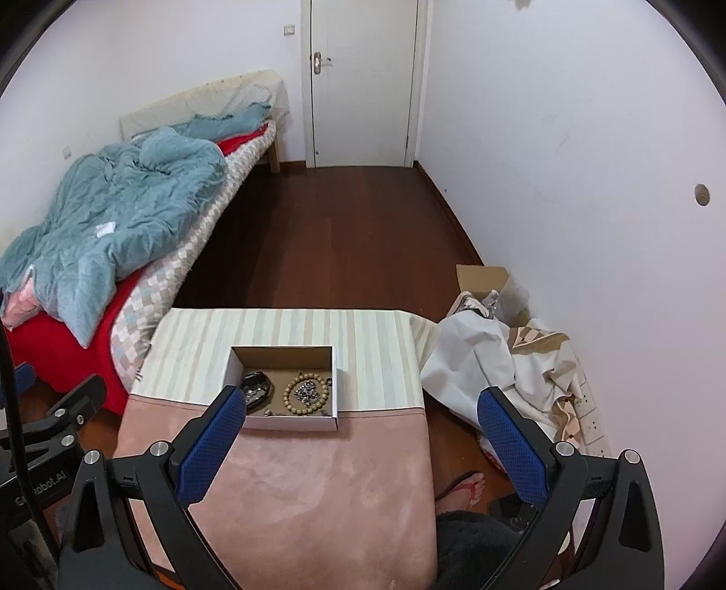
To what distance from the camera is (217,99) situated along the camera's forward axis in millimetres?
1507

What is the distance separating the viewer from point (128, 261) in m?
0.52

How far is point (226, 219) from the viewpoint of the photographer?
1616 mm

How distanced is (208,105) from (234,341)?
2.17 metres

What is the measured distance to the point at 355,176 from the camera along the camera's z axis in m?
2.07

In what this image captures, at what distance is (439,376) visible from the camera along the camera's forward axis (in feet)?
2.87

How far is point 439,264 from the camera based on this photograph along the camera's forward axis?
1382 millimetres

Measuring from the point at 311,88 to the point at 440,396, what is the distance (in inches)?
87.79

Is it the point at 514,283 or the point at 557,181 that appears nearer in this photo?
the point at 557,181

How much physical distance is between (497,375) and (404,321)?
0.37m

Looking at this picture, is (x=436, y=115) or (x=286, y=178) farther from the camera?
(x=286, y=178)

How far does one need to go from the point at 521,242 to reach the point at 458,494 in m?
0.90

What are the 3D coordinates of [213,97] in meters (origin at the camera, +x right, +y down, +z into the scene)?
(-1.152, -1.651, 1.488)

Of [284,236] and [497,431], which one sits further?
[284,236]

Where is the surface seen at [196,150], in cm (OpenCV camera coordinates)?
(-77.3, -74.2, 99.1)

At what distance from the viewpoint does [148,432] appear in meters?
0.37

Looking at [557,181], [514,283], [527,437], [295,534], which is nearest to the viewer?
[527,437]

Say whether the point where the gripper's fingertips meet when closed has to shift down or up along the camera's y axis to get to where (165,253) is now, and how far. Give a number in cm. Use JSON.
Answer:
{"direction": "up", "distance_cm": 19.8}

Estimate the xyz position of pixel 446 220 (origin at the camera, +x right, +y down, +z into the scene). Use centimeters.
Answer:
(54.7, -56.2, 167.6)

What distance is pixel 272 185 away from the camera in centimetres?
195.7

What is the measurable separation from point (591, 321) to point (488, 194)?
2.596 ft

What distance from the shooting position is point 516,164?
863 mm

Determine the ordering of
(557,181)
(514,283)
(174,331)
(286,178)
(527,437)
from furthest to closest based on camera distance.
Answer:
(286,178), (514,283), (557,181), (174,331), (527,437)

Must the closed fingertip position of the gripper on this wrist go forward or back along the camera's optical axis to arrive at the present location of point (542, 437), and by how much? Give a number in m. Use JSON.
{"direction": "back", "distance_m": 0.059}

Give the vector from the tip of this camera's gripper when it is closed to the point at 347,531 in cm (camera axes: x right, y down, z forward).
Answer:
(-2.1, 28.3, 17.8)

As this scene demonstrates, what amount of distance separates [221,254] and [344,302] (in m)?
0.77

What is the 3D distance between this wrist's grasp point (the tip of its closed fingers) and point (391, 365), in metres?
0.38
